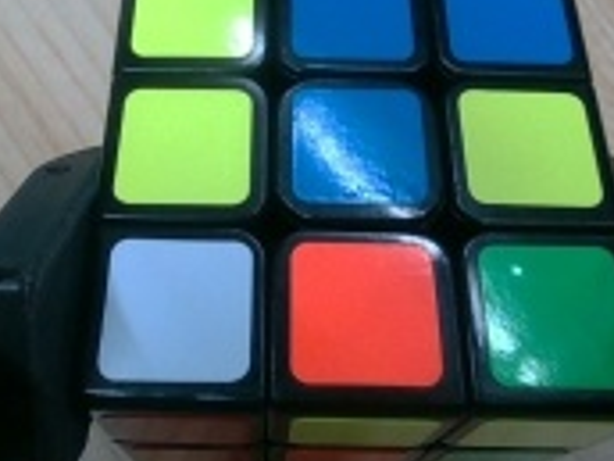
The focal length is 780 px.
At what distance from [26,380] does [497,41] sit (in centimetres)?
6.2

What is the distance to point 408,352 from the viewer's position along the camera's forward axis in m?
0.07

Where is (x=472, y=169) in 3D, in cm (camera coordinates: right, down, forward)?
(1.7, -0.7, 8.3)

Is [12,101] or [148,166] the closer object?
[148,166]

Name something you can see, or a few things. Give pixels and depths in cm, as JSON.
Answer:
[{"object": "scrambled colour cube", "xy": [358, 187], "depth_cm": 8.1}]

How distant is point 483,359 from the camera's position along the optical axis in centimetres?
7.5

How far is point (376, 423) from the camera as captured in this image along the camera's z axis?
0.251ft

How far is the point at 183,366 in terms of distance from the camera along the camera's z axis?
7.4cm

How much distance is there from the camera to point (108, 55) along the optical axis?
153mm

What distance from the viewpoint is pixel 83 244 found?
8.0 cm

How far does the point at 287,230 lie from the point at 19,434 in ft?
0.11

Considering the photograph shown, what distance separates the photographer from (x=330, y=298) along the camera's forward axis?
7.6 cm

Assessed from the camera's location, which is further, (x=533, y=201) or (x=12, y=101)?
(x=12, y=101)

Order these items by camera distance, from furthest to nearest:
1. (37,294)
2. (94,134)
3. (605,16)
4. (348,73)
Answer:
(605,16), (94,134), (348,73), (37,294)

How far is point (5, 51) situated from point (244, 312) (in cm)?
10.3

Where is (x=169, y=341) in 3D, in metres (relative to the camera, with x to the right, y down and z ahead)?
(-0.013, 0.010, 0.074)

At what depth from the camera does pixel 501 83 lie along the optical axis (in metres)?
0.09
